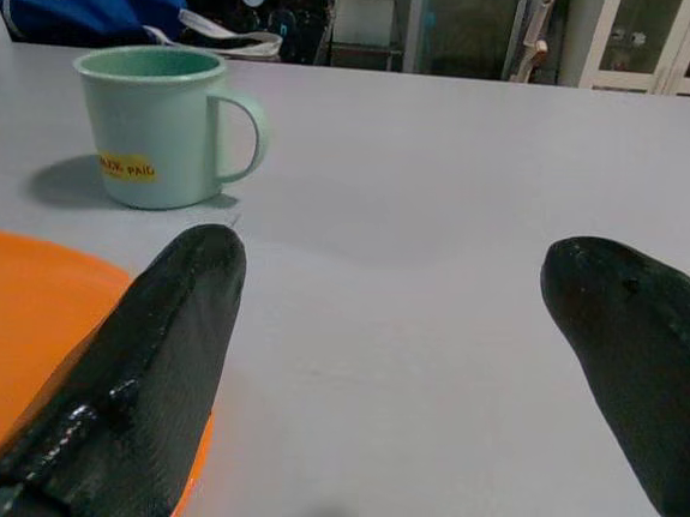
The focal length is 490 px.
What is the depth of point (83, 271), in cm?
22.2
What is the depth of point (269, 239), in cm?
27.0
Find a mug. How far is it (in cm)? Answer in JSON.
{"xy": [151, 96], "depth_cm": 25.2}
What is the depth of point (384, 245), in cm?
27.5
